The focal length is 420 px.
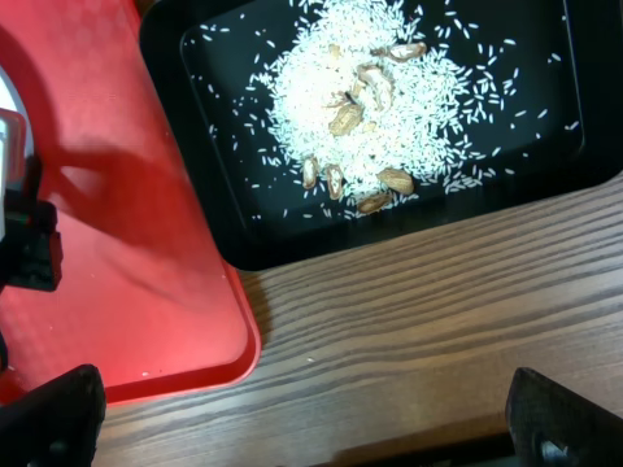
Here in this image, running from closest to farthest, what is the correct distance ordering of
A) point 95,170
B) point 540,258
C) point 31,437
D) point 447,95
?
1. point 31,437
2. point 447,95
3. point 540,258
4. point 95,170

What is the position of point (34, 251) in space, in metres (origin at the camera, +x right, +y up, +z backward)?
(-0.177, -0.011, -0.265)

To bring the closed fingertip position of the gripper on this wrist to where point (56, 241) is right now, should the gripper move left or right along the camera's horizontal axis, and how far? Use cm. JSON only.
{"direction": "left", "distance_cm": 16.8}

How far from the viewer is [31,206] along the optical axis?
26.2 cm

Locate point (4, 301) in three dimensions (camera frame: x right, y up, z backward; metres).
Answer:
(-0.292, -0.065, -0.392)

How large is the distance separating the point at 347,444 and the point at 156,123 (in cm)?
32.4

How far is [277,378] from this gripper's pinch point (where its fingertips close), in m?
0.298

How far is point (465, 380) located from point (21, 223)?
1.133 ft

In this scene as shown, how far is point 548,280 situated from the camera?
0.315 m

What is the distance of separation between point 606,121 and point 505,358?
0.189 m

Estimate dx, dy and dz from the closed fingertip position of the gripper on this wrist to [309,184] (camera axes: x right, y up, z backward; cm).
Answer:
(0.0, 7.1, -21.8)

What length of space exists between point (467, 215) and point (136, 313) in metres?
0.289

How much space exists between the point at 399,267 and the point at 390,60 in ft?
0.495

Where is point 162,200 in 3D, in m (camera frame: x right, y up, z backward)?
(-0.120, 0.027, -0.337)

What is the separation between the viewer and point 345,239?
1.015ft

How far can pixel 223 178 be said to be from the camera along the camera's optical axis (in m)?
0.321

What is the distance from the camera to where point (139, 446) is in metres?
0.428

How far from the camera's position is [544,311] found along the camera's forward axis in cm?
32.3

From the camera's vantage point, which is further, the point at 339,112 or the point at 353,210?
the point at 353,210

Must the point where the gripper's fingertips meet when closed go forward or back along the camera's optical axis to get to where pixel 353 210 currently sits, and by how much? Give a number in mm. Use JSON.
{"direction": "forward", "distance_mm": 222}

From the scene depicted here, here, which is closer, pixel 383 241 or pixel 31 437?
pixel 31 437

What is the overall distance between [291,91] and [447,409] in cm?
29.0

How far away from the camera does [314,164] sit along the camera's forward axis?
1.013 feet

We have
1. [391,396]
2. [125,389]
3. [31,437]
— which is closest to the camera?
[31,437]

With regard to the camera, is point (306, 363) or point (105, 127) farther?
point (306, 363)

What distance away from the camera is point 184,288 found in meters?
0.359

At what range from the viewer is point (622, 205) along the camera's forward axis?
0.291 meters
